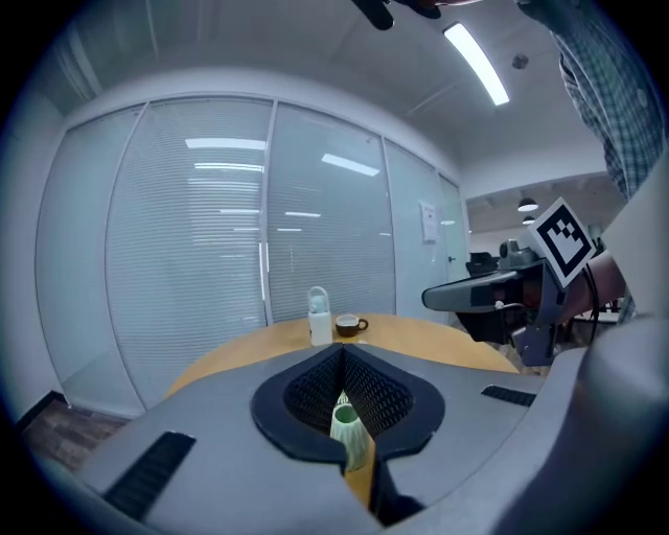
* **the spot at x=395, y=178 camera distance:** 141 centimetres
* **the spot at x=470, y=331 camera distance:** 15 centimetres
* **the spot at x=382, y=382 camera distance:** 6 centimetres
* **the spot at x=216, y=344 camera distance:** 72 centimetres
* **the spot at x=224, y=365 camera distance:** 39 centimetres
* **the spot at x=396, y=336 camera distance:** 56 centimetres
